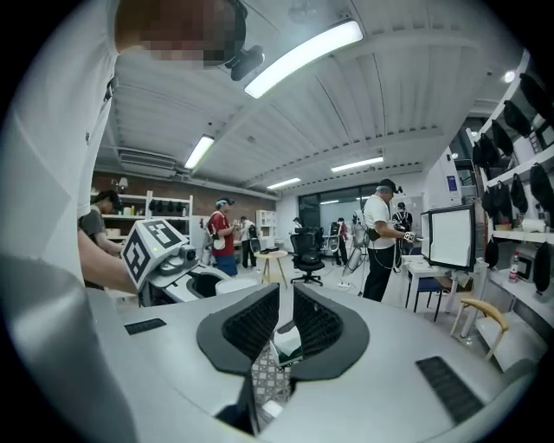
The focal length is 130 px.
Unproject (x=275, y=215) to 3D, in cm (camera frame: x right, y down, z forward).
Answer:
(-28.0, -23.7, 593.3)

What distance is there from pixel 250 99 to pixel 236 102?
0.701 ft

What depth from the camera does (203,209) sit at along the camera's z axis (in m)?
3.768

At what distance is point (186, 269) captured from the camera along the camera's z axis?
0.160 meters

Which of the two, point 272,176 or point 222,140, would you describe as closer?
point 222,140

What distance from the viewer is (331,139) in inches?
94.93

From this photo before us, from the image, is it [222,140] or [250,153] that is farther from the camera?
[250,153]

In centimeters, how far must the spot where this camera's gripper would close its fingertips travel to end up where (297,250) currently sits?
266.8

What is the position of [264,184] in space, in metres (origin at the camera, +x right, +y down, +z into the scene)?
(-0.665, -1.357, 4.882)

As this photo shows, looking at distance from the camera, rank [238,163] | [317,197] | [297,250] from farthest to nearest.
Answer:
[317,197] → [238,163] → [297,250]

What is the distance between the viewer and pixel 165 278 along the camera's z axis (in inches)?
4.66

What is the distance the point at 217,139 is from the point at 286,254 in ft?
8.041

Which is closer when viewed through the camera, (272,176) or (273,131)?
(273,131)

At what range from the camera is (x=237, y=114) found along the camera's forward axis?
1.632m

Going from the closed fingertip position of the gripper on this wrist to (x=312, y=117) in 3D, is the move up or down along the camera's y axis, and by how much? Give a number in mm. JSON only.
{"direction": "up", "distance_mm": 1772}

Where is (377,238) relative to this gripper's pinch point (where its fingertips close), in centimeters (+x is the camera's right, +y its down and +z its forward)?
(97.4, 13.0, 104.1)

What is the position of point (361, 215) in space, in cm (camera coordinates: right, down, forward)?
(87.7, -4.8, 132.2)

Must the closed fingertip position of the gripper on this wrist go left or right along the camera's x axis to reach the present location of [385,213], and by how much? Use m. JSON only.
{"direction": "right", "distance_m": 1.030}

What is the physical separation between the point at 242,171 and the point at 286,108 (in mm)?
2521

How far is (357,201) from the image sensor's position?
4.239m

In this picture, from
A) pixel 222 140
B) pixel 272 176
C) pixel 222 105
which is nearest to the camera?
pixel 222 105

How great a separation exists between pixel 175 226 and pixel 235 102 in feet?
9.747

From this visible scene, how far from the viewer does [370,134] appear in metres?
2.068

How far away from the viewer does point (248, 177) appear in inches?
170.56

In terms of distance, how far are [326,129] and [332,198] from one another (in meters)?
3.028

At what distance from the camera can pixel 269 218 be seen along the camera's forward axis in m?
5.434

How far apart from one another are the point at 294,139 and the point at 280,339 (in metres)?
2.959
